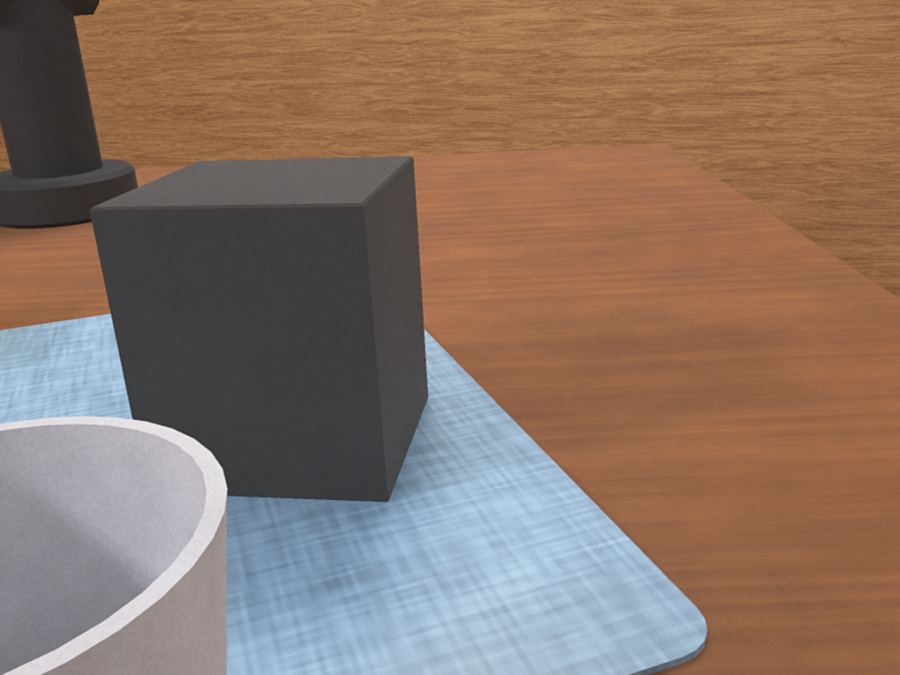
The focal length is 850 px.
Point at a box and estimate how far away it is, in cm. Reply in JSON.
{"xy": [274, 318], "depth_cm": 25.2}
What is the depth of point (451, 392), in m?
0.345
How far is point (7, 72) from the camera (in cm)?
64.1
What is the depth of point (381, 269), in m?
0.258
